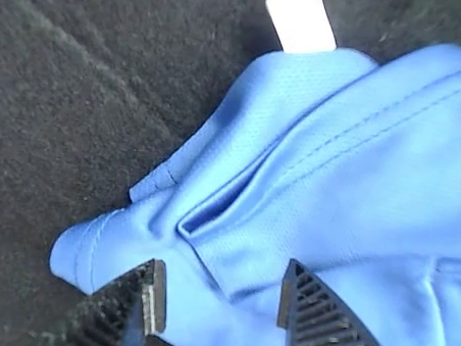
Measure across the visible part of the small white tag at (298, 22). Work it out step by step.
Actual size ≈ 1.6 cm
Opposite edges: (277, 30), (326, 13)
Size in pixels = sqrt((326 - 277)^2 + (30 - 13)^2) = 52 px
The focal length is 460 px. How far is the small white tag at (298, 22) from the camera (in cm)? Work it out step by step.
Depth = focal length * actual size / size in pixels = 460 * 1.6 / 52 = 14.2 cm
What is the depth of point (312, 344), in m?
0.095
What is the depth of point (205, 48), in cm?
15.3
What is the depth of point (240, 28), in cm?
15.0
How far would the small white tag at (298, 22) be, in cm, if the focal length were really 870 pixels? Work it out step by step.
Depth = focal length * actual size / size in pixels = 870 * 1.6 / 52 = 26.8 cm
